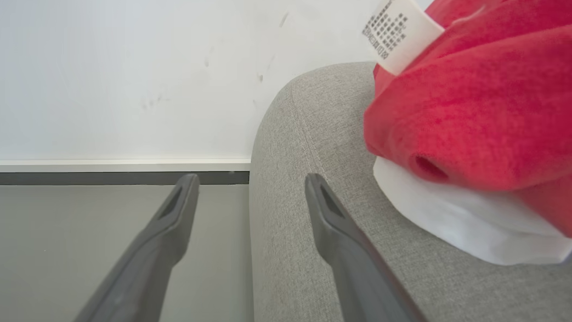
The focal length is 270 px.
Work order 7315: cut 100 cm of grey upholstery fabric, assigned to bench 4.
Please tell me the depth of the pale wall at x=75, y=39 as seen from the camera. Report lengths in cm. No need to be exact. -> 39 cm
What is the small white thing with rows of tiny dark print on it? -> A label or tag.
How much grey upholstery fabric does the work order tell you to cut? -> The work order says to cut 100 cm of grey upholstery fabric.
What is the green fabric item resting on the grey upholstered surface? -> The fabric item is red and white, not green.
What's the spatial distance between the surface at x=462, y=197 and the surface at x=223, y=150 (cm)? No need to be exact. -> 48 cm
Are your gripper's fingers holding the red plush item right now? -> No, the red item is off to the right and not between the fingers.
How far does the small white sewn-in label at x=395, y=28 lie from the point of view of this shot (cm)? No need to be exact. -> 12 cm
What's the length of the vector from the small white sewn-in label at x=395, y=28 to the pale wall at x=75, y=39 (cm)? No need to be exact. -> 48 cm
